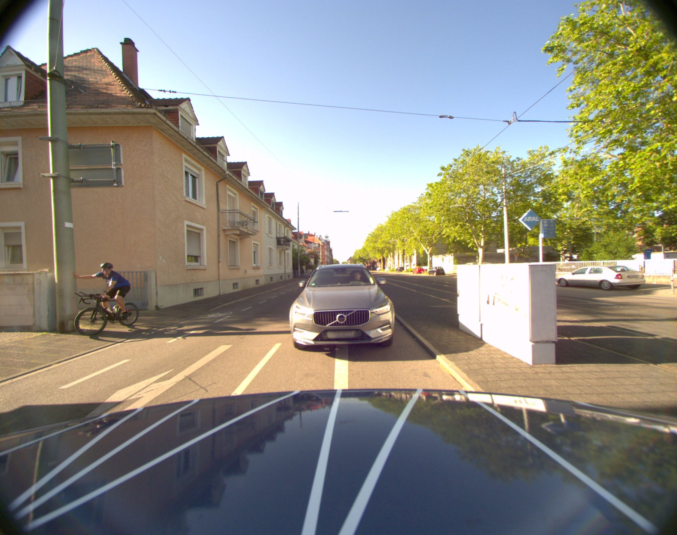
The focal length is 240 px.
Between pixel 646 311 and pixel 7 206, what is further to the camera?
pixel 7 206

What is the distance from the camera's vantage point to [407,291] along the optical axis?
555 inches

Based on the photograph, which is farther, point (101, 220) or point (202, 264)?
point (202, 264)

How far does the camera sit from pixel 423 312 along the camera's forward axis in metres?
7.85

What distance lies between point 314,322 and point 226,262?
43.0 ft

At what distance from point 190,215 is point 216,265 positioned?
3.28 m

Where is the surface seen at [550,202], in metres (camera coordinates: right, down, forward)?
(21.16, -6.84, 23.91)

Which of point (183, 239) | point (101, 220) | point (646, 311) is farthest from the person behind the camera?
point (183, 239)

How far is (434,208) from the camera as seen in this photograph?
88.1 feet

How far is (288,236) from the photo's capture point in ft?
108

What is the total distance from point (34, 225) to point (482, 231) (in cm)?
3941

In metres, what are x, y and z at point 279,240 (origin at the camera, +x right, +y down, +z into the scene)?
(-6.81, -3.36, 27.05)

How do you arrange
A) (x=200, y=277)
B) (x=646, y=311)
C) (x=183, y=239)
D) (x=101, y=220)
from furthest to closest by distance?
(x=200, y=277) → (x=183, y=239) → (x=101, y=220) → (x=646, y=311)

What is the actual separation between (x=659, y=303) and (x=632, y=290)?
6543 mm

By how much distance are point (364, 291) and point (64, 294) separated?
7329 mm

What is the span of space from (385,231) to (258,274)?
5736 centimetres

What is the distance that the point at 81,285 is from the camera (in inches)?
242

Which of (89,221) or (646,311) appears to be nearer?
(646,311)

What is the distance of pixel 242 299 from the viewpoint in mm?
13180

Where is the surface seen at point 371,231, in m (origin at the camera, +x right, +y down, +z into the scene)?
(10.64, -12.95, 79.42)

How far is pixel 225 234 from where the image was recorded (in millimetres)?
14812

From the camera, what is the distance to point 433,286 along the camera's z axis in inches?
677

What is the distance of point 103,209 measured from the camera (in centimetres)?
921
